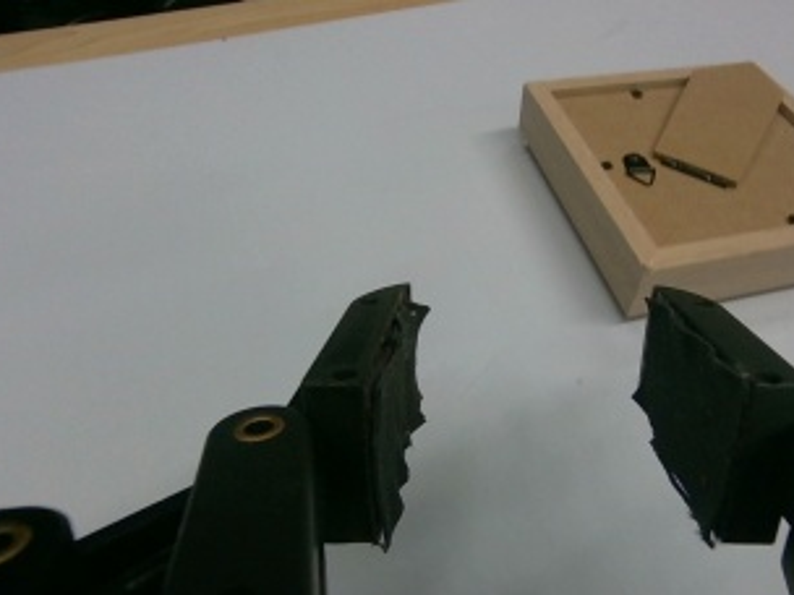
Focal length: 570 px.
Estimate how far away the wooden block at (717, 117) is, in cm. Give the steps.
Real size ≈ 3.7 cm
Opposite edges: (681, 99), (760, 139)
Apparent size = √((760 − 681)² + (139 − 99)²) = 89 px
Depth = focal length × real size ÷ apparent size = 570 × 3.7 ÷ 89 = 23.7 cm
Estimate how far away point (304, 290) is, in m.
0.209
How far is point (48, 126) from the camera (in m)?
0.266
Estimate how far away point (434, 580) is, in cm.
14.7
